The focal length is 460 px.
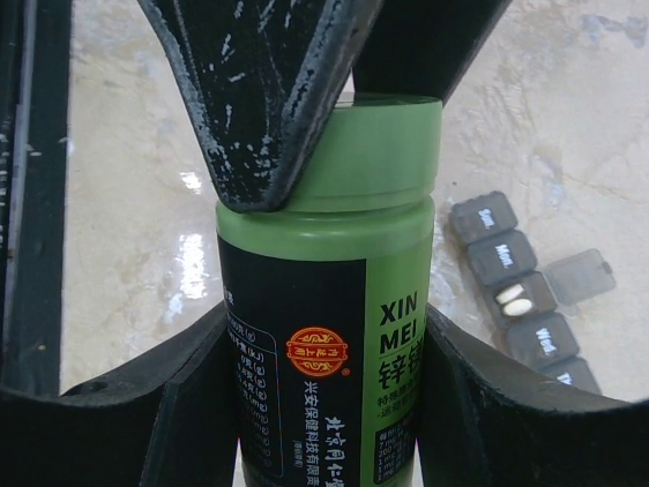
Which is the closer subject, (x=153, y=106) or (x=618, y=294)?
(x=618, y=294)

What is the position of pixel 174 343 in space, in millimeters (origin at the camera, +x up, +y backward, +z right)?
(-22, -100, -33)

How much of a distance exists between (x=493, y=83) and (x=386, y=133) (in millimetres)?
311

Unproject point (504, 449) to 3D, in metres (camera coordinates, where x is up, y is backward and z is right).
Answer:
(-0.030, -0.065, 0.026)

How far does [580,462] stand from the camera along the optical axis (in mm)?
50

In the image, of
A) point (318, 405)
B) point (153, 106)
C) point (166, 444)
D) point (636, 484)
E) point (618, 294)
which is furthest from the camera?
point (153, 106)

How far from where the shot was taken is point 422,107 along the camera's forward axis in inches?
3.34

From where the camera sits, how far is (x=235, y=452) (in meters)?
0.122

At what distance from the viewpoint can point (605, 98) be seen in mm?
347

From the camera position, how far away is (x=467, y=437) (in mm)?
82

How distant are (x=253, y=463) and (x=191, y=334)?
0.119 ft

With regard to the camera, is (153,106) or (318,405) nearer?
(318,405)

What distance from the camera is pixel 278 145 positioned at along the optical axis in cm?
6.9

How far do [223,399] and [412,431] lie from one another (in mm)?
48

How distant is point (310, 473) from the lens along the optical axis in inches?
4.00

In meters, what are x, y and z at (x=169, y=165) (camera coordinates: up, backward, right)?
(0.056, -0.327, -0.111)

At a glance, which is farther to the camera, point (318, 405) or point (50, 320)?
point (50, 320)

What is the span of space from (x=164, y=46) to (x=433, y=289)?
0.844ft

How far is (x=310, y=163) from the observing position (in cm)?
8.2

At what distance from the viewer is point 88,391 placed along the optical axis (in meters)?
0.069

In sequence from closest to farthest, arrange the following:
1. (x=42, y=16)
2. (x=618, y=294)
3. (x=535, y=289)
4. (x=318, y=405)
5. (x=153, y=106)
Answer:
(x=318, y=405) → (x=535, y=289) → (x=618, y=294) → (x=153, y=106) → (x=42, y=16)

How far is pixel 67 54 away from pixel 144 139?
0.338ft
